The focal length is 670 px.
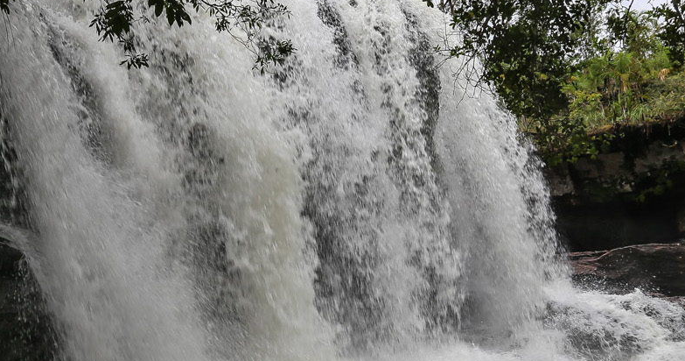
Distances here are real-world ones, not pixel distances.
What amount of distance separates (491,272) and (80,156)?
9251 mm

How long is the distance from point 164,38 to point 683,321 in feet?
31.0

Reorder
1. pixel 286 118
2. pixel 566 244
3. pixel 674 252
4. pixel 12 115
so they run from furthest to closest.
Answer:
pixel 566 244
pixel 674 252
pixel 286 118
pixel 12 115

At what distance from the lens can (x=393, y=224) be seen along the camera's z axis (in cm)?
1079

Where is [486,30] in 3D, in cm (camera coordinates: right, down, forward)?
(109, -112, 521)

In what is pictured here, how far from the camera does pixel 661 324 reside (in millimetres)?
11216

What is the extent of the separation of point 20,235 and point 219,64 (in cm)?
382

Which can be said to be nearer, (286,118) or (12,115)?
(12,115)

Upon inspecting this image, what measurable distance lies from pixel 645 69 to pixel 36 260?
15476mm

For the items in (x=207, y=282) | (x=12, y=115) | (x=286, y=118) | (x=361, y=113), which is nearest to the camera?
(x=12, y=115)

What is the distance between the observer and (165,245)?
6448mm

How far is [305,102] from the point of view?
984 centimetres

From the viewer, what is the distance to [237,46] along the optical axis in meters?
8.48

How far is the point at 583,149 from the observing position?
1508 centimetres

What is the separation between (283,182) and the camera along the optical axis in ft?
25.4

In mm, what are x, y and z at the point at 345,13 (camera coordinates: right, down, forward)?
(60, -2811, 11805)

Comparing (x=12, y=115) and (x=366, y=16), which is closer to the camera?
(x=12, y=115)

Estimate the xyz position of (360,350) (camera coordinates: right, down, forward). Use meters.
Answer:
(0.27, 2.53, 9.74)

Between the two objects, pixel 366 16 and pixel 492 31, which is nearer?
pixel 492 31

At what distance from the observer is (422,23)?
43.1ft

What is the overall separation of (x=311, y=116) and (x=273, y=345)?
12.8 ft

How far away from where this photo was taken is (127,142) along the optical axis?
262 inches

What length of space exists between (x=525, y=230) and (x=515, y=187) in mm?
944
